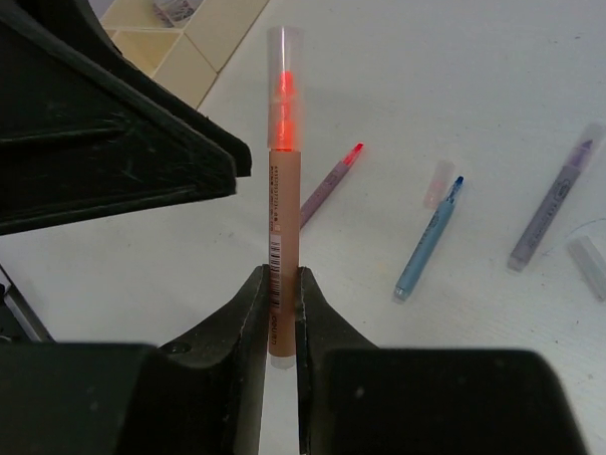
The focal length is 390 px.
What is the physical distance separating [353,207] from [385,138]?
0.240 ft

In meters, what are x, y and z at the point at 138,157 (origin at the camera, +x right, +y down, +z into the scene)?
(-0.048, -0.021, 0.115)

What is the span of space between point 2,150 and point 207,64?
0.43 m

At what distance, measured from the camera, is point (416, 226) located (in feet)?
1.02

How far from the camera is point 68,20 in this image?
0.12m

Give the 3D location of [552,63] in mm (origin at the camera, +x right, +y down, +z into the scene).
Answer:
(203, -133, 319)

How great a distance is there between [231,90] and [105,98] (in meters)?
0.40

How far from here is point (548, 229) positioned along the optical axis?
268mm

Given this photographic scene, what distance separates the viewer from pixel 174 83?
46.1 cm

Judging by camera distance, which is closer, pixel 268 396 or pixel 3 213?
pixel 3 213

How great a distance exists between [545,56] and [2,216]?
1.257 ft

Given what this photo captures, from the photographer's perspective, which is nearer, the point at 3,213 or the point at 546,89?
the point at 3,213

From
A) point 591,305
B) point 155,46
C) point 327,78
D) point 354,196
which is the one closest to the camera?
point 591,305

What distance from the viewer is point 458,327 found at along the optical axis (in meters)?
0.27

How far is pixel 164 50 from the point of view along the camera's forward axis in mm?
523

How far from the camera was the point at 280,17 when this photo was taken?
1.681ft

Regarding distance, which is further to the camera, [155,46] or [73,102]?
[155,46]

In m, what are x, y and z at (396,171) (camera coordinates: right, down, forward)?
(0.081, -0.048, 0.339)

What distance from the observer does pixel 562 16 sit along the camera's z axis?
0.33 m

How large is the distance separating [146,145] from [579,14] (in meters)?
0.38

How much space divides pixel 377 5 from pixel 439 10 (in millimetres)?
76

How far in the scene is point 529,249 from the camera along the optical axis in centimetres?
25.9

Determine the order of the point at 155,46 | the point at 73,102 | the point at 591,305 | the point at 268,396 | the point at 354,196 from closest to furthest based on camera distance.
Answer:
the point at 73,102, the point at 591,305, the point at 268,396, the point at 354,196, the point at 155,46
